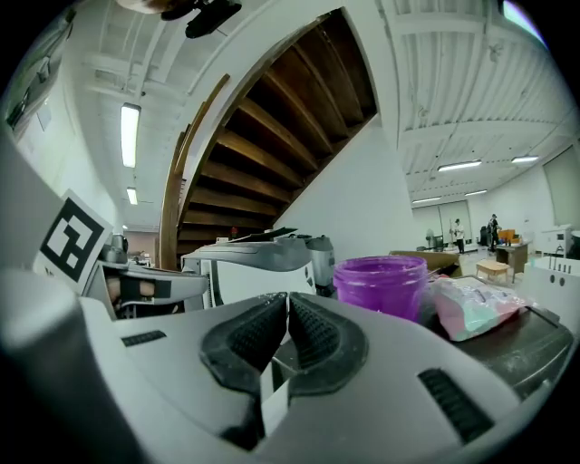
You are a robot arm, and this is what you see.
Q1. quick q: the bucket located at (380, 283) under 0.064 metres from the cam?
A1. No

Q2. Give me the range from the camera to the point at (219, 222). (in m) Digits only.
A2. 1.44

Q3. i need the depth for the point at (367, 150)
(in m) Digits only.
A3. 1.33

